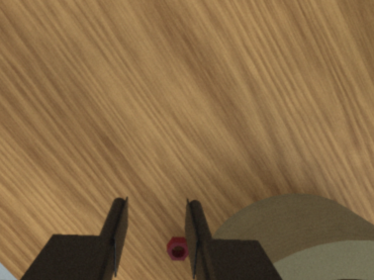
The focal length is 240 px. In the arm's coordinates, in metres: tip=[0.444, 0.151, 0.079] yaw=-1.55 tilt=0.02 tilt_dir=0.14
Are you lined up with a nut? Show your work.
Nut: pixel (179, 253)
Spot straight below the gripper: (157, 179)
Offset right in the image ≈ 0.015 m
Offset up in the image ≈ -0.049 m
Image right, in the arm's axes = (cos(yaw), sin(yaw)) = (cos(-1.55), sin(-1.55)) = (0.021, -1.000)
Image up, in the arm's axes = (-sin(yaw), cos(yaw)) = (1.000, 0.021)
Move = offset right × image right + offset up × image up = 0.015 × (0.021, -1.000) + (-0.049) × (1.000, 0.021) = (-0.049, -0.016) m
New position = tip + move = (0.444, 0.151) + (-0.049, -0.016) = (0.395, 0.135) m
Distance to move = √((-0.049)² + (-0.016)²) = 0.052 m
Lined up (within 0.02 m)? 0.052 ≥ 0.02, so no
